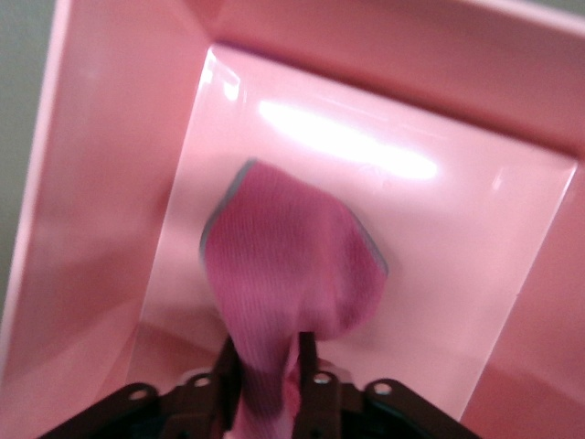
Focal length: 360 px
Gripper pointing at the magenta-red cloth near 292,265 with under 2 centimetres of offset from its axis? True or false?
false
